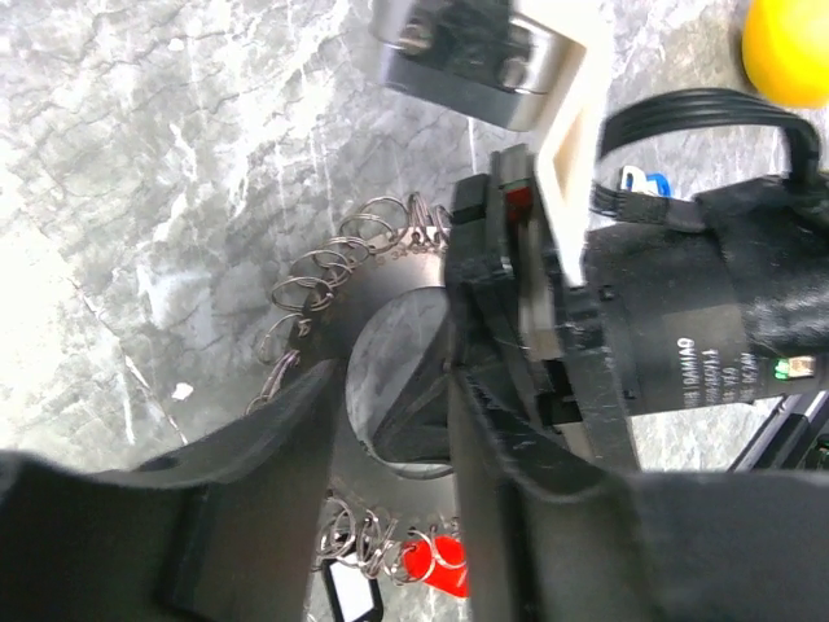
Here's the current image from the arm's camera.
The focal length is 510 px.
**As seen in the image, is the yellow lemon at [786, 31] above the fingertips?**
yes

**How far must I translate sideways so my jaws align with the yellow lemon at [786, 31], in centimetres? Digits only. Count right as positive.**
+23.8

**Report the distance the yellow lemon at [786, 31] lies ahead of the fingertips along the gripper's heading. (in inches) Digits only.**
10.2

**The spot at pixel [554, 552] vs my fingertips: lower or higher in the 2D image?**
lower

